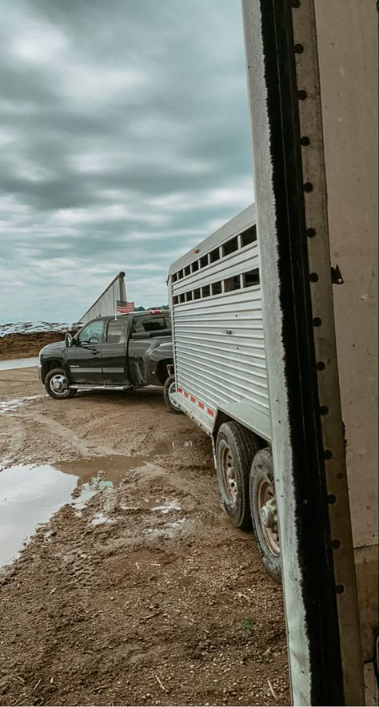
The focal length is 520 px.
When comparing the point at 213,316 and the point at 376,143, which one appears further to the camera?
the point at 213,316

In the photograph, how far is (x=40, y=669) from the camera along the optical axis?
3.10 m

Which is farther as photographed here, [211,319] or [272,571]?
[211,319]

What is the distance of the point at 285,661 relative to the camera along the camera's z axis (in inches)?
118

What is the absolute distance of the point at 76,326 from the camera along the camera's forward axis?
33.2 meters

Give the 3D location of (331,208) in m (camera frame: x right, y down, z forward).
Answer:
(0.46, -0.47, 1.69)

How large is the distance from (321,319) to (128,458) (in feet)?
20.5

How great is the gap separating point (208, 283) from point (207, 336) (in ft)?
2.09

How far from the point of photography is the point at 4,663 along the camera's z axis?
3.18m

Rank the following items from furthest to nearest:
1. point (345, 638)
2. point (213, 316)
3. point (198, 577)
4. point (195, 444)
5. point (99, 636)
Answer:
point (195, 444) → point (213, 316) → point (198, 577) → point (99, 636) → point (345, 638)

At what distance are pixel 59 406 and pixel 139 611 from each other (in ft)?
30.0

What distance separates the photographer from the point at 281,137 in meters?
1.74

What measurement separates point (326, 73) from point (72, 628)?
3498mm

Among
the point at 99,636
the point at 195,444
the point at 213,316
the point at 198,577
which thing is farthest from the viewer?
the point at 195,444

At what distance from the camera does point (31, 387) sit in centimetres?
1638

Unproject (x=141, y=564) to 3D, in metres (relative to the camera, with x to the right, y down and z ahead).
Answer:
(-0.40, 1.75, 4.29)

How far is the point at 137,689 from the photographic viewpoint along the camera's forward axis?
2857 mm

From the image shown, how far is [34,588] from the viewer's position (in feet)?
13.3

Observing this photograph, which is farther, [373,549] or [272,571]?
[272,571]

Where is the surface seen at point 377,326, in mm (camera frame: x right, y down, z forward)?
(613, -88, 1690)

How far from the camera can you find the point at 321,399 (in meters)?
1.71

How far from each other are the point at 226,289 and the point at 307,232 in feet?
11.5

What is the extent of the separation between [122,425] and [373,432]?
27.3 ft
